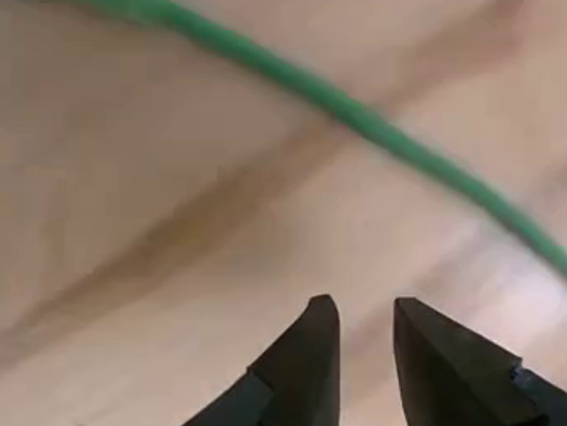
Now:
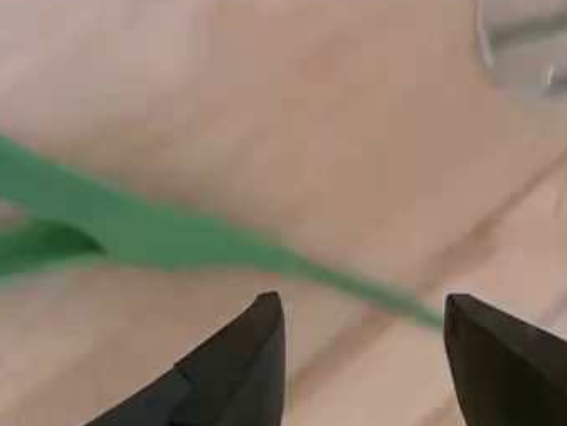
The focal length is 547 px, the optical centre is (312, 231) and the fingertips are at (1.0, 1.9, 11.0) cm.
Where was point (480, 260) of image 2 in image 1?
[490, 59]
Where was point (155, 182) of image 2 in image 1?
out of view
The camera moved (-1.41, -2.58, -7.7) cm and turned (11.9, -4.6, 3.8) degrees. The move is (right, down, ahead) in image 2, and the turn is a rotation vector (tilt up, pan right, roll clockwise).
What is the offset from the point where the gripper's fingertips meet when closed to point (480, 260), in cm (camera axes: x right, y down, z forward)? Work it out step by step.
In image 1: (490, 59)
Lens distortion: small
With the camera's turn undone = (490, 59) rotated by (-11.9, 4.6, -3.8) degrees = (523, 162)
Disparity in y = 162 - 260 = -98 px
Pixels from centre = 162 - 231 = -69 px
Depth = (focal length · move down - pixels from centre · move ahead) / disparity = (547 · (-2.58) - (-69) · (-7.7)) / (-98) = (-1411.26 - 531.3) / (-98) = -1942.56 / (-98) = 19.8 cm
Right of the camera = (x - centre x) · depth / focal length = (480 - 312) · 19.8 / 547 = 6.1 cm
Down from the camera = (y - centre y) · depth / focal length = (260 - 231) · 19.8 / 547 = 1.0 cm
From the fingertips = (right, down, depth) - fingertips = (6.1, 1.0, 19.8) - (1.0, 1.9, 11.0) = (5.1, -0.9, 8.8) cm
Between the fingers? no
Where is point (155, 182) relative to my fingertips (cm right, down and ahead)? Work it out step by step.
In image 1: out of view, so can't triangulate
Depth by eye ≈ 15.7 cm
Right of the camera = (x - centre x) · depth / focal length = (155 - 312) · 15.7 / 547 = -4.5 cm
Down from the camera = (y - centre y) · depth / focal length = (182 - 231) · 15.7 / 547 = -1.4 cm
From the fingertips = (right, down, depth) - fingertips = (-4.5, -1.4, 15.7) - (1.0, 1.9, 11.0) = (-5.5, -3.3, 4.7) cm
Between the fingers? no
